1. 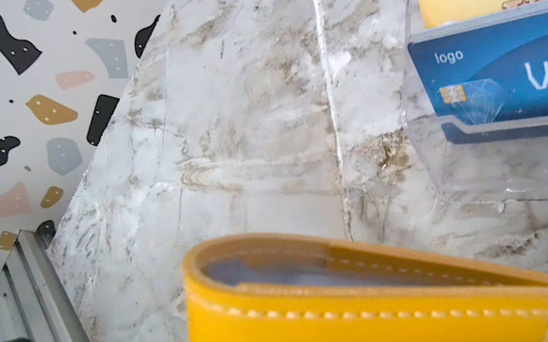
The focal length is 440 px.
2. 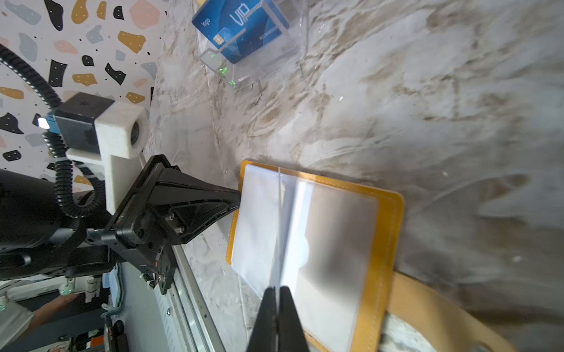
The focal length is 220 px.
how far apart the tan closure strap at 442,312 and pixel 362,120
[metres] 0.101 m
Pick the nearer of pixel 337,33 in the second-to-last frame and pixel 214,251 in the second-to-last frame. pixel 214,251 in the second-to-last frame
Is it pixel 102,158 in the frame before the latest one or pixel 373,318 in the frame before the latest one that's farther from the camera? pixel 102,158 in the frame before the latest one
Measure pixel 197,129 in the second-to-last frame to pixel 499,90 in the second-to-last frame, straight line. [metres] 0.262 m
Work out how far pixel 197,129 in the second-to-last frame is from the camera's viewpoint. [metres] 0.386 m
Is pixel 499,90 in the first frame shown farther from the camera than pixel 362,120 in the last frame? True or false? true
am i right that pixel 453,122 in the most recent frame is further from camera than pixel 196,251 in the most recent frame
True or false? false
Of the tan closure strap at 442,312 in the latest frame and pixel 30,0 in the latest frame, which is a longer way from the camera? pixel 30,0 in the latest frame
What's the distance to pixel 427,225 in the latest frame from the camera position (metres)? 0.112 m
